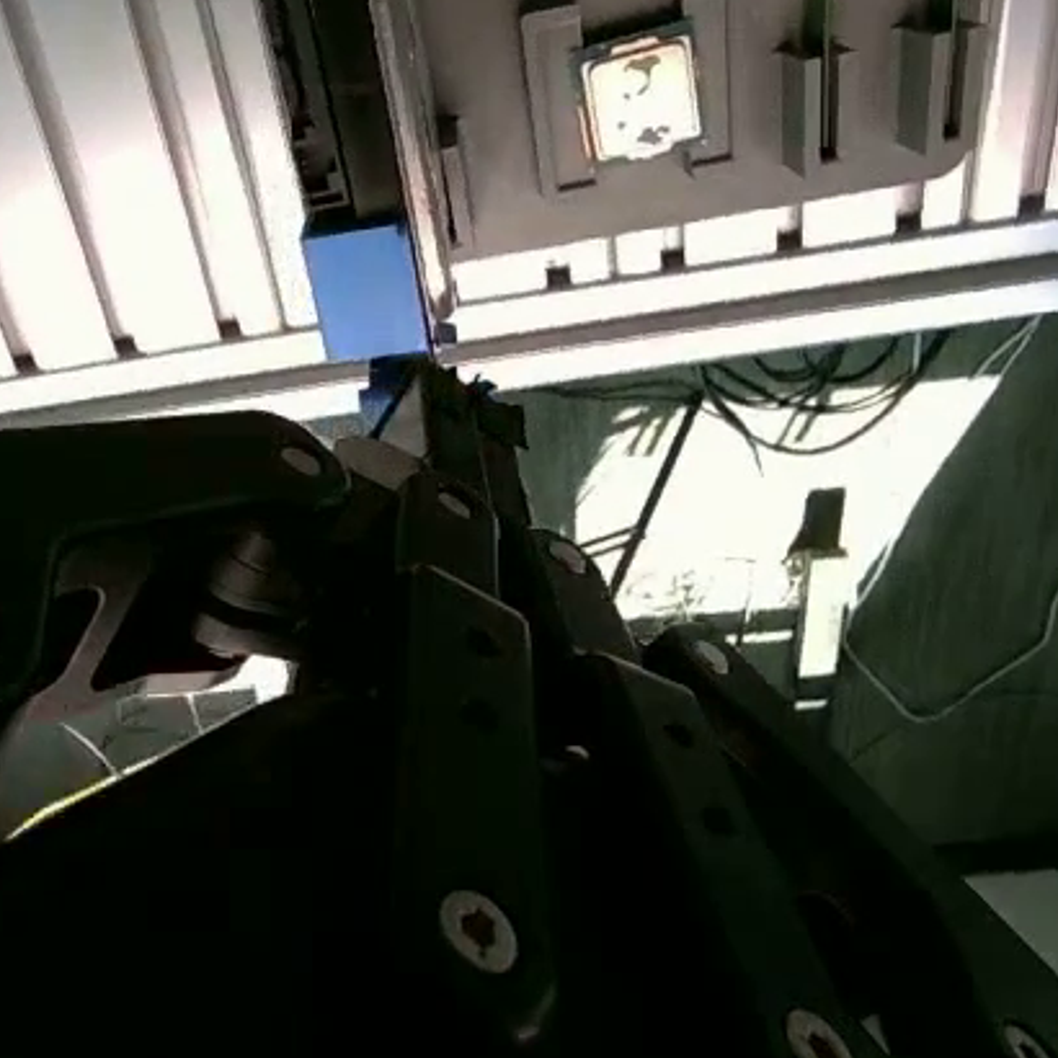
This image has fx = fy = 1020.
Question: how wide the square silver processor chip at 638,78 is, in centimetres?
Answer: 3.4 centimetres

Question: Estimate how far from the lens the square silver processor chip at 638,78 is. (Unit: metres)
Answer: 0.305 metres

